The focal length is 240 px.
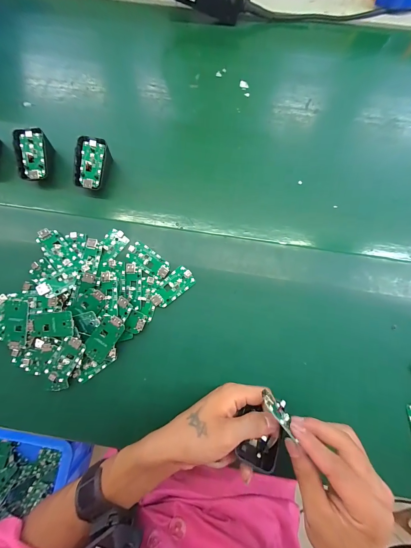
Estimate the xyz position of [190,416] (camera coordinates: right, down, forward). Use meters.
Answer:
(-0.015, 0.145, 0.248)

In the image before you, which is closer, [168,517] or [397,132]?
[168,517]

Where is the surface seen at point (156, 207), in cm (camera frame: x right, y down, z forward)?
(-9.7, -13.2, 48.6)

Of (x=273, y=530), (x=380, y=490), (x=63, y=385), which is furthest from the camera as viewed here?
(x=273, y=530)

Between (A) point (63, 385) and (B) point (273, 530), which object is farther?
(B) point (273, 530)

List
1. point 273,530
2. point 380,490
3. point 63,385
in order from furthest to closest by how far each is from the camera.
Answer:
point 273,530 > point 63,385 > point 380,490

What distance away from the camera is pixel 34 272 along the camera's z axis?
0.322m

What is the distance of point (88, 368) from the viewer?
0.323 meters

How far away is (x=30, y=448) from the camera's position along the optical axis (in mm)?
595

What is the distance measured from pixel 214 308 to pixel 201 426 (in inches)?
5.77

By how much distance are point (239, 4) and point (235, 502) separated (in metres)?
0.752

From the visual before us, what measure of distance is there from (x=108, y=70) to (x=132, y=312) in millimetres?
403

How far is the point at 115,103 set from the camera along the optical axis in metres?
0.406

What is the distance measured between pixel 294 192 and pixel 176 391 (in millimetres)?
435

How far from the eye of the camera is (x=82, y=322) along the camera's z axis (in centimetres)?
31.5

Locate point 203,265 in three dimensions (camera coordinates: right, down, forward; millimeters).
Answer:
(-3, -12, 339)

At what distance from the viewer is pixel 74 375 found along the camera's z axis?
318 mm

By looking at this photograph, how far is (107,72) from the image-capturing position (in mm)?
404

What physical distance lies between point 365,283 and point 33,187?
0.499m

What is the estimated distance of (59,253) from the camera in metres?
0.331

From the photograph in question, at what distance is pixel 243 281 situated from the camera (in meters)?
0.344

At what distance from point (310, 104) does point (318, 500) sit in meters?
0.507
